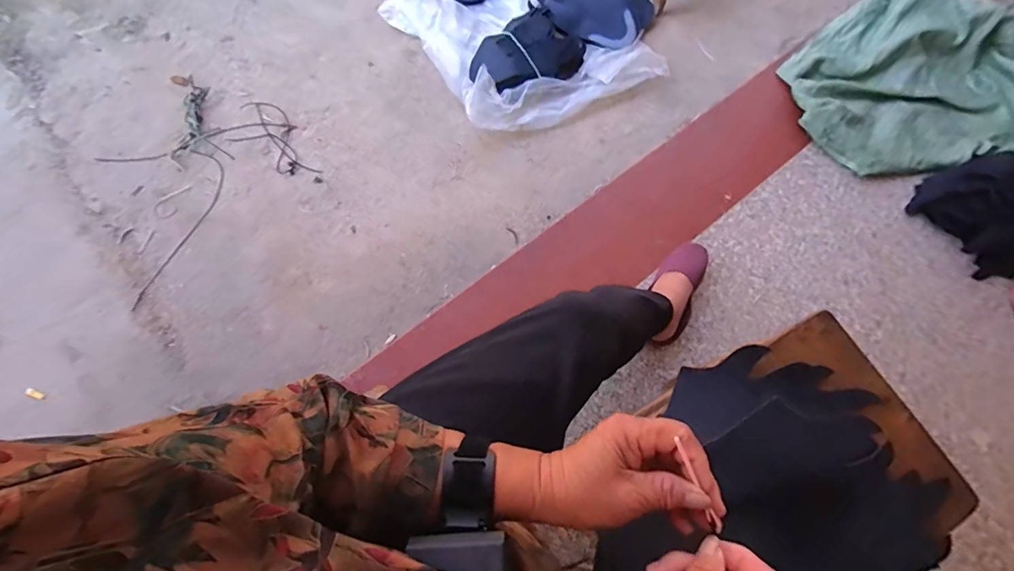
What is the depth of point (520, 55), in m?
1.131
